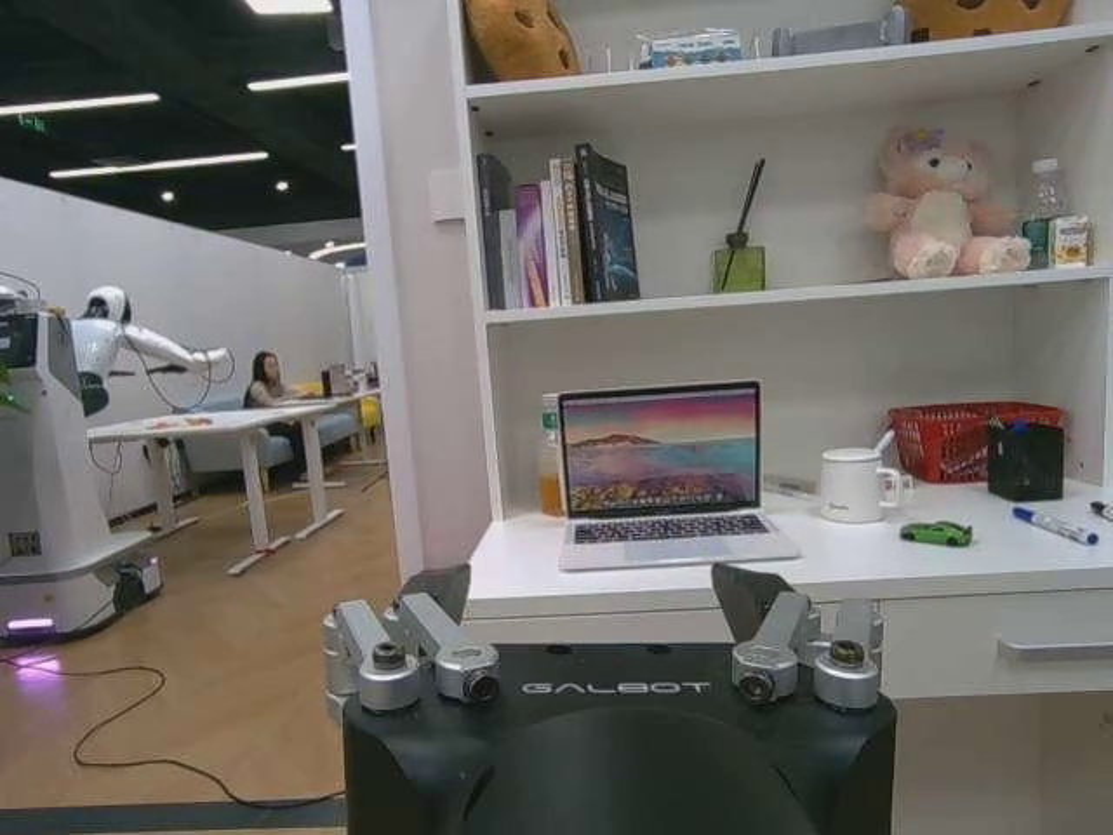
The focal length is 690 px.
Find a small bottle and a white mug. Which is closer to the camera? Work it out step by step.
Small bottle: pixel (546, 439), depth ≈ 106.0 cm
White mug: pixel (859, 487), depth ≈ 92.2 cm
Depths: 92.2 < 106.0
Closer to the camera: white mug
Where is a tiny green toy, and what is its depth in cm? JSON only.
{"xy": [952, 534], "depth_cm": 82.3}
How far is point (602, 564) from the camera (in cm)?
82.8
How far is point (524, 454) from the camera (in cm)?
128.6
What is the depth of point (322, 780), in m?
1.607
